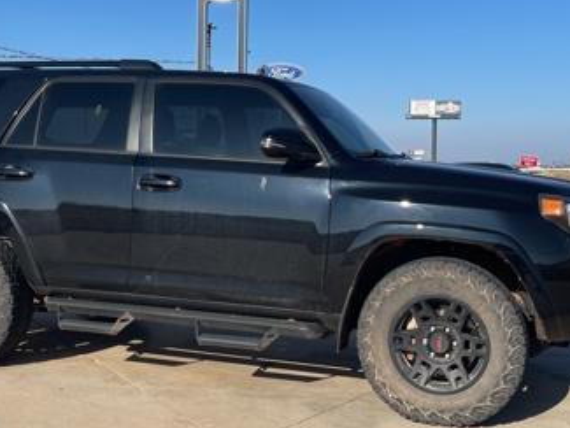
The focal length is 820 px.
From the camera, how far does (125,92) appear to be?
5285mm

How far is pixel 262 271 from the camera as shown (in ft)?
15.6

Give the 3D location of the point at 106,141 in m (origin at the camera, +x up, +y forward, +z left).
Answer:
(0.47, 5.21, 1.16)

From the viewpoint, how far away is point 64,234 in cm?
513

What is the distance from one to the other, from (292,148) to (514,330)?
5.06ft

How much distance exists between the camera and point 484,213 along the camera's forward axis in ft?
14.7

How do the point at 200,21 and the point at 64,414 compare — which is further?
the point at 200,21

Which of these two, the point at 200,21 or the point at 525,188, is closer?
the point at 525,188

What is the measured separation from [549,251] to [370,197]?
3.22 feet

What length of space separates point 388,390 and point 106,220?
1.97 m

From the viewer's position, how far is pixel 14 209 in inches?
205

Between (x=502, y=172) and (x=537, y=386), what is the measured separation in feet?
5.04

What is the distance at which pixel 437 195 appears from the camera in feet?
14.9

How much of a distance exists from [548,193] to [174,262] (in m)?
2.17

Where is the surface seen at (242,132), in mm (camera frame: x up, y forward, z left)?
(502, 4983, 259)

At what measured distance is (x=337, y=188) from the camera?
467 centimetres

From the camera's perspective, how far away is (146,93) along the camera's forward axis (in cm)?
525

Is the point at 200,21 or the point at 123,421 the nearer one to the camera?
the point at 123,421

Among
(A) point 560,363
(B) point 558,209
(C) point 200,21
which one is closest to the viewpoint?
(B) point 558,209

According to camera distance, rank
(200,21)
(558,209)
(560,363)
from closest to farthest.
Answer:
(558,209), (560,363), (200,21)

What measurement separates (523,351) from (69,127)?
10.2 ft

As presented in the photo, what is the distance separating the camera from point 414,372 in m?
4.63

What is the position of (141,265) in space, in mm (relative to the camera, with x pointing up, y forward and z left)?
(-315, 4995, 882)
